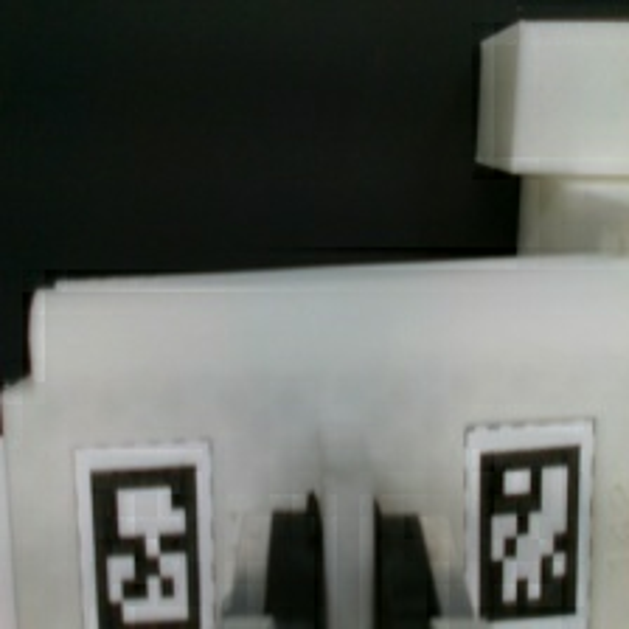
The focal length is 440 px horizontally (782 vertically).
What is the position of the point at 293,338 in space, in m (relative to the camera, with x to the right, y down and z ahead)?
(-0.006, 0.004, 0.112)

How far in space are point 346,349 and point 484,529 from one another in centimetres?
4.4

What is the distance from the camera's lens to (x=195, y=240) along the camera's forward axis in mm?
147

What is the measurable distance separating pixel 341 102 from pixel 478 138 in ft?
0.143

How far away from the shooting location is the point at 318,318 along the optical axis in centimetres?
11.1

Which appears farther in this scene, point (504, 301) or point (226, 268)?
point (226, 268)

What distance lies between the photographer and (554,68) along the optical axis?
10.8 cm

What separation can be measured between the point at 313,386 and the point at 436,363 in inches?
1.24

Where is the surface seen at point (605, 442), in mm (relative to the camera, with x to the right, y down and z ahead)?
(74, 19, 114)

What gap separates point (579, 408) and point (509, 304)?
0.024 metres

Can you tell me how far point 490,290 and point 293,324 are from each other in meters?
0.050

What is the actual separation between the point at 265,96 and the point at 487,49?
0.222 ft

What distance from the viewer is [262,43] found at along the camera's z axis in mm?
139

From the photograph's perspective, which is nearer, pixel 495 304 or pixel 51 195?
pixel 495 304

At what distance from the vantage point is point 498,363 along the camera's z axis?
4.44 inches

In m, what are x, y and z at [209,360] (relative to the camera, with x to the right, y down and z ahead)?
(-0.028, 0.007, 0.112)

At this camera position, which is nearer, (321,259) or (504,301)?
(504,301)

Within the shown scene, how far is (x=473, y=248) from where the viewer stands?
5.71 inches

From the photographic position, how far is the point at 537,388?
113 mm

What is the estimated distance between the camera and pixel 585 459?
0.115 meters

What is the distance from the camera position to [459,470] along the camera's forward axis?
0.375 feet
